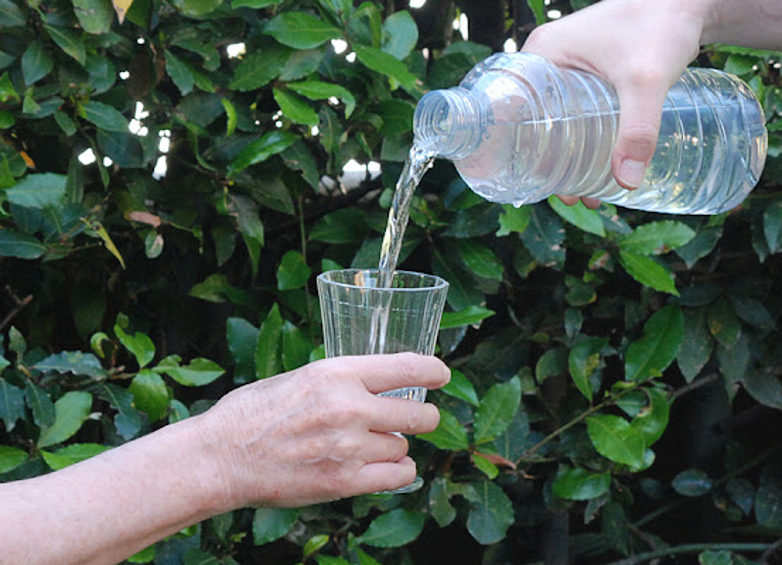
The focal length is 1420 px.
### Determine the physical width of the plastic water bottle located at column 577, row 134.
74 mm.

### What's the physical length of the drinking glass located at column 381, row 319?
124 mm.

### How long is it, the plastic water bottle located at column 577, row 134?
223 mm.

